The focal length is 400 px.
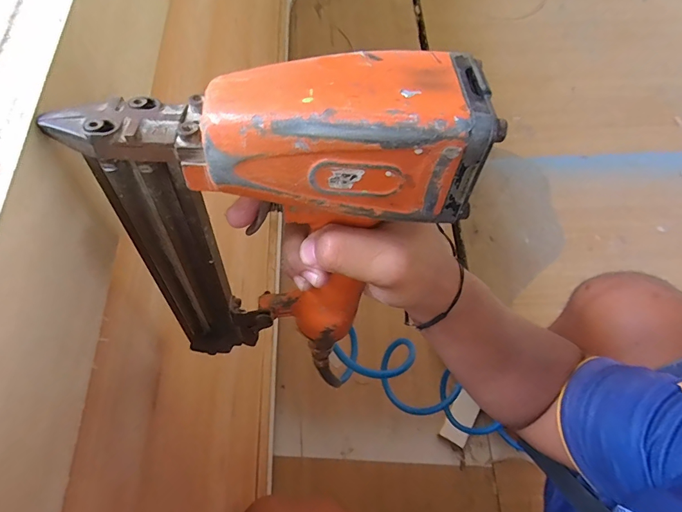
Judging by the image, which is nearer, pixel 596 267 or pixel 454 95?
pixel 454 95

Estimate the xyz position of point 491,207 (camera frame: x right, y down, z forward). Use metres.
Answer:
(0.348, -0.112, 0.921)

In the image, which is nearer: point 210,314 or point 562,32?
point 210,314

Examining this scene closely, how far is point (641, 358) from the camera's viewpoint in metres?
0.345

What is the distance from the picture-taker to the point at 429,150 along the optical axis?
14.5cm

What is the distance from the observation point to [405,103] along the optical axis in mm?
143

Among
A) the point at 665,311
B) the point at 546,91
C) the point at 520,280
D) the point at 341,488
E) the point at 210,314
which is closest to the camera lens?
the point at 210,314

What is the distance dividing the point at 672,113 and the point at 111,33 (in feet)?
4.195

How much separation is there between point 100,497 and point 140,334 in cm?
9.9

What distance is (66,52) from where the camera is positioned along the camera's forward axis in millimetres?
180

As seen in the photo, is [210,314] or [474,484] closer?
[210,314]

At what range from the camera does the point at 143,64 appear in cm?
25.1

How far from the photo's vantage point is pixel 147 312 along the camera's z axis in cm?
29.7

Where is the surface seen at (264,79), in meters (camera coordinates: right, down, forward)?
(-0.029, -0.067, 0.152)

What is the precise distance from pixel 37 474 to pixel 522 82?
1.272 m

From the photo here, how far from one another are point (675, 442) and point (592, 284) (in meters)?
0.202

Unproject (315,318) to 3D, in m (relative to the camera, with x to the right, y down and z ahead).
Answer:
(-0.017, 0.043, 0.273)

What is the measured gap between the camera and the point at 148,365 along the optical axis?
0.296 metres

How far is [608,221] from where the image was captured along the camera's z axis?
2.955 ft

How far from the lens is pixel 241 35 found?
0.604 metres

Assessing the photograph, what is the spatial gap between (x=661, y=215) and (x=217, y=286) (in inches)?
40.34

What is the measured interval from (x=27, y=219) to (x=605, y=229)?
3.387 ft

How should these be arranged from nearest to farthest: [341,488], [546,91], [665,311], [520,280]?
[665,311], [341,488], [520,280], [546,91]
